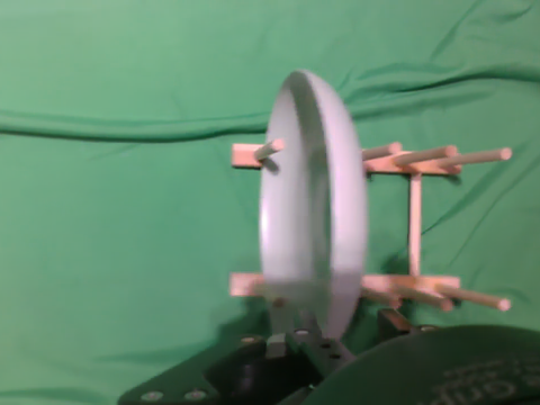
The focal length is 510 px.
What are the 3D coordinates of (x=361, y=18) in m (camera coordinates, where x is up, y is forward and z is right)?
(0.168, 0.469, 0.084)

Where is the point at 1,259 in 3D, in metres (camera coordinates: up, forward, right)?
(-0.046, 0.409, -0.216)

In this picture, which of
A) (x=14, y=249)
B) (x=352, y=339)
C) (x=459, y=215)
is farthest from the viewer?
(x=459, y=215)

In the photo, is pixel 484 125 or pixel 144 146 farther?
pixel 484 125

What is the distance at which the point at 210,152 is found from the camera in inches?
17.46

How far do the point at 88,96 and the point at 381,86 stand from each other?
25.9cm

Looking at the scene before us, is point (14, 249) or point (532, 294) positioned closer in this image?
point (14, 249)

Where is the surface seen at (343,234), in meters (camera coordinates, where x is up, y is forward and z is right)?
(-0.016, 0.254, 0.037)

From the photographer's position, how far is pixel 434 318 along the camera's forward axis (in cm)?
48.1

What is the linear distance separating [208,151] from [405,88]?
191mm

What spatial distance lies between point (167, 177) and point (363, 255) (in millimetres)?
227

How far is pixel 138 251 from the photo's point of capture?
1.412 feet

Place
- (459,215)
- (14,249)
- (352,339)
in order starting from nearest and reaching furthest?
(14,249) < (352,339) < (459,215)

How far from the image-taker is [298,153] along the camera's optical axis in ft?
1.35

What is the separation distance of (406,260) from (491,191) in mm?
107

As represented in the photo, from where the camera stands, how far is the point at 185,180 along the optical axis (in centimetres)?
43.9

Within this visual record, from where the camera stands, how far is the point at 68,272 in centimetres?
41.9

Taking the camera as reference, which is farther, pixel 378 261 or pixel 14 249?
pixel 378 261

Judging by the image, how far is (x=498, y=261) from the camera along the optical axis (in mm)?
497

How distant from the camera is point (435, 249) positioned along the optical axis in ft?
1.58

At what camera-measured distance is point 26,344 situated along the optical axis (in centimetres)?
41.2

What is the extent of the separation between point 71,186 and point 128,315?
0.12 m

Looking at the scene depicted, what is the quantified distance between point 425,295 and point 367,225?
0.16 meters
